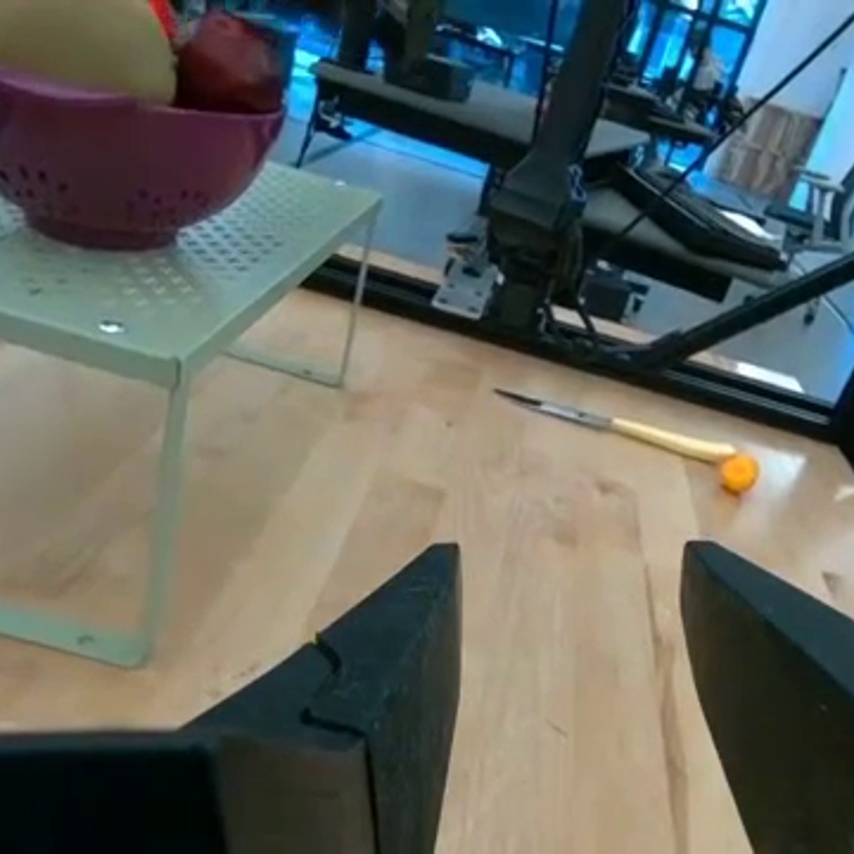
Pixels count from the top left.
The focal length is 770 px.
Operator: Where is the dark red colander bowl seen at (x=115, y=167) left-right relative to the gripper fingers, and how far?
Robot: Left 155 millimeters.
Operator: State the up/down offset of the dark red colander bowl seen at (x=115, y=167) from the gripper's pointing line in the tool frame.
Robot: Up 52 millimeters.
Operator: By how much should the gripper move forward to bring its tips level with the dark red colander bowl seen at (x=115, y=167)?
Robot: 207 millimeters.
